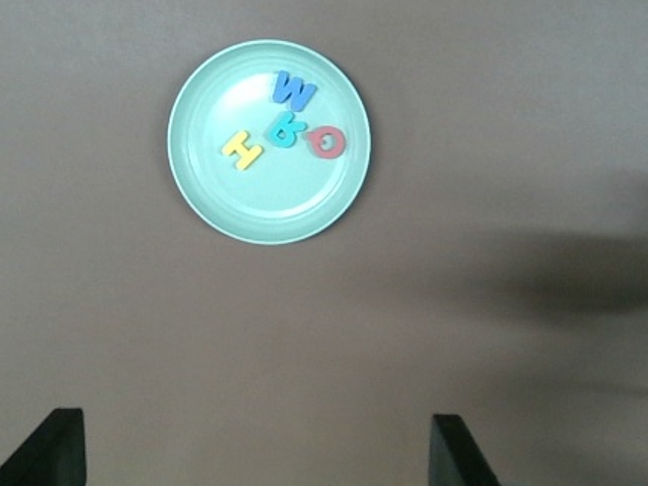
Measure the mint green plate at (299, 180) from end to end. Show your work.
Actual size ~ 19.8 cm
Edge pixels: (269, 41), (269, 243)
Size in the image = 243 - 41 = 202 px
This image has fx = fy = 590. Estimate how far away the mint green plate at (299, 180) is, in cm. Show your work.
Distance = focal length * actual size / size in the image = 590 * 19.8 / 202 = 57.8 cm
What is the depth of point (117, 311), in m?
0.65
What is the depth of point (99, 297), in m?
0.65
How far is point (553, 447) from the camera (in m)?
0.65
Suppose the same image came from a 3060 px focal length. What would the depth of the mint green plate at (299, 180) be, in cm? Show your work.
Distance = focal length * actual size / size in the image = 3060 * 19.8 / 202 = 299.9 cm
